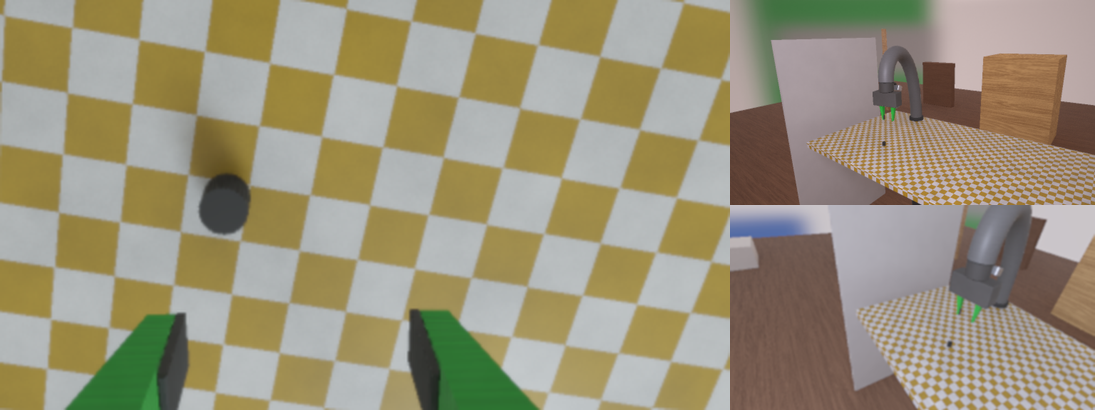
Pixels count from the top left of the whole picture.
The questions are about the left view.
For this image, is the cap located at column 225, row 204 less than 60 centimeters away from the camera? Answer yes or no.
yes
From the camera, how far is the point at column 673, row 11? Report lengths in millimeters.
~257 millimeters
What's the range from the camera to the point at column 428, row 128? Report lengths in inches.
~10.3 inches
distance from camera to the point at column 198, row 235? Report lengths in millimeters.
~267 millimeters
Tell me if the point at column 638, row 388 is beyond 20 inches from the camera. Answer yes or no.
no
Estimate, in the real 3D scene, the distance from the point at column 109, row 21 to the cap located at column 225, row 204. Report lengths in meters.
~0.072 meters
